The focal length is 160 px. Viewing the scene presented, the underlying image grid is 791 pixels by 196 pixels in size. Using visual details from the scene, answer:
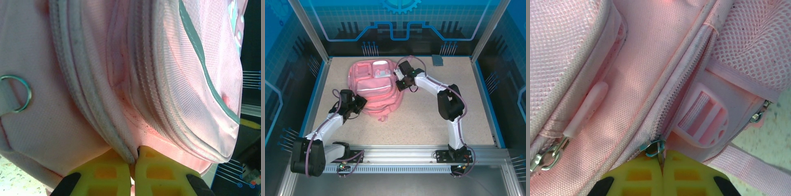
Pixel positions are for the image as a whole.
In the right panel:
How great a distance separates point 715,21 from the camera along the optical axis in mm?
91

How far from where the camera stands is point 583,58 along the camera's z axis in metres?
0.08

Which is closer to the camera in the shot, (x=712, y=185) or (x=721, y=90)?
(x=712, y=185)

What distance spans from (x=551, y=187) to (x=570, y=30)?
8.4 cm

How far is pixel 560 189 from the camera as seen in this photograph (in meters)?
0.09

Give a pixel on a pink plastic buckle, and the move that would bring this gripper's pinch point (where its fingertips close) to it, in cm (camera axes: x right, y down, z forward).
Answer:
(705,118), offset (2.6, -2.3, 0.6)

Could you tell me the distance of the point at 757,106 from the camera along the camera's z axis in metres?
0.11

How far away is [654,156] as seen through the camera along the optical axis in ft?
0.27

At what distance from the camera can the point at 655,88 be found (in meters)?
0.09

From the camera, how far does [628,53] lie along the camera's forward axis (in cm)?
9.5

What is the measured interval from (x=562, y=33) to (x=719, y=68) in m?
0.09

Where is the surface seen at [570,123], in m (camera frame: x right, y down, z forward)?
(-0.048, 0.013, 0.084)

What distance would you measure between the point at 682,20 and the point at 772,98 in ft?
0.25

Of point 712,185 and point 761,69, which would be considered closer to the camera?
point 712,185

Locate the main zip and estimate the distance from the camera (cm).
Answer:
[683,77], 8.9 cm

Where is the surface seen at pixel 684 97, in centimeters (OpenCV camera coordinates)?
(1.4, -0.1, 9.6)

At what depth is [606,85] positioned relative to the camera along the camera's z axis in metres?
0.09

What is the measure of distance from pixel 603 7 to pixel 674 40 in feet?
0.14

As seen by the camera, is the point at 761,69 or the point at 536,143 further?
the point at 761,69
